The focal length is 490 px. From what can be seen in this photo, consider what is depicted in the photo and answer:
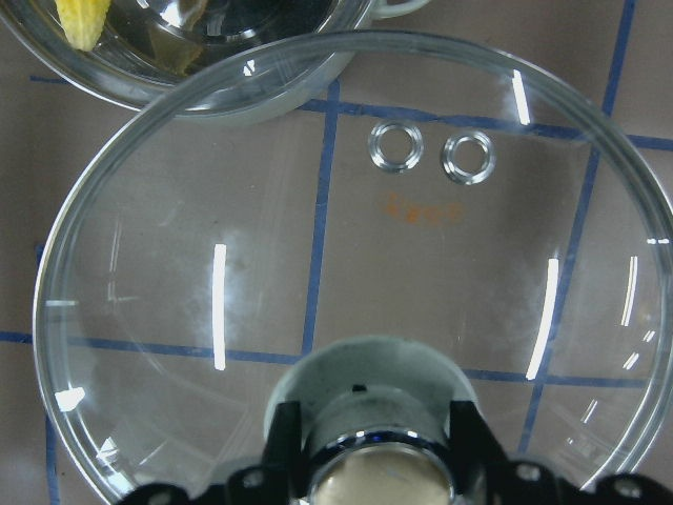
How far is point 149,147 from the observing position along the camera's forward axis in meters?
0.378

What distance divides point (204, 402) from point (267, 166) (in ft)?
0.708

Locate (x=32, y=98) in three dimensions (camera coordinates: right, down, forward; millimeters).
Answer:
(-255, -128, 405)

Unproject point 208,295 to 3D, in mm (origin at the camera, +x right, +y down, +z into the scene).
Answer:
(-113, 37, 425)

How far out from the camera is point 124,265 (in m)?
0.405

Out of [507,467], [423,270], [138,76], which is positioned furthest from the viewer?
[423,270]

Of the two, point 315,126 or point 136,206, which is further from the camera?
point 315,126

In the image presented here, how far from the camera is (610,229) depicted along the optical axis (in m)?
0.448

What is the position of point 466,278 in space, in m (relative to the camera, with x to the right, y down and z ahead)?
(0.118, 0.024, 0.452)

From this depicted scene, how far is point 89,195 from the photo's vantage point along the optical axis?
17.9 cm

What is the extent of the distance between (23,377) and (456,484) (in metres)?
0.479

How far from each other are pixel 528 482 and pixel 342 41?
0.564 ft

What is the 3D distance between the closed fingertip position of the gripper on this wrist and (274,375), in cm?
30.5

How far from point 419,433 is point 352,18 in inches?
9.62

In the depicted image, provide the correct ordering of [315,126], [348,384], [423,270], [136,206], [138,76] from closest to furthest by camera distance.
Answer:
[348,384], [138,76], [136,206], [315,126], [423,270]

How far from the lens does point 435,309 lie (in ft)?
1.505

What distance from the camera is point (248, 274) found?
16.92 inches

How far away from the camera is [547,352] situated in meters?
0.473

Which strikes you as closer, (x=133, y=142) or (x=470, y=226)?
(x=133, y=142)

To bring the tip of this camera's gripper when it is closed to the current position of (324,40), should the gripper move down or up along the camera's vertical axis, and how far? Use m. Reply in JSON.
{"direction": "up", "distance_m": 0.145}

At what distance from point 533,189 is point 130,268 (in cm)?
35.6

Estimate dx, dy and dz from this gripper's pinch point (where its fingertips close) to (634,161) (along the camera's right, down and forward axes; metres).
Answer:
(0.105, -0.094, 0.033)

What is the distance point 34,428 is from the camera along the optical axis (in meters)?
0.482

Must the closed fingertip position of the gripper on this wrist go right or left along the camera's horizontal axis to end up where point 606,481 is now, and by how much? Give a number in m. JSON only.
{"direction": "right", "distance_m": 0.047}

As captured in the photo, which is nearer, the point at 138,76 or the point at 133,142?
the point at 133,142

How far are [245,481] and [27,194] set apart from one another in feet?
1.367

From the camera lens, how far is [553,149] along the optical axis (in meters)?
0.432
